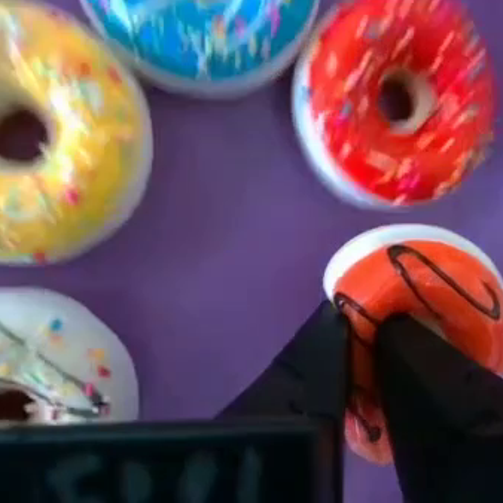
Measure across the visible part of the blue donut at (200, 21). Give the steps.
Physical span ≈ 4.5 cm
Edge pixels: (100, 32), (307, 32)
Span in pixels = 307 − 100 = 207 px
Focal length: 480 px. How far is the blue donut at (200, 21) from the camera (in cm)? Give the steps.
Depth = focal length × physical span ÷ span in pixels = 480 × 4.5 ÷ 207 = 10.4 cm
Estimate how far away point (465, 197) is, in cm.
14.3
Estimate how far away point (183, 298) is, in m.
0.12
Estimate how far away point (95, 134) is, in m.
0.10
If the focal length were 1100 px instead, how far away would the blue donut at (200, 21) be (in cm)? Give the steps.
Depth = focal length × physical span ÷ span in pixels = 1100 × 4.5 ÷ 207 = 23.9 cm
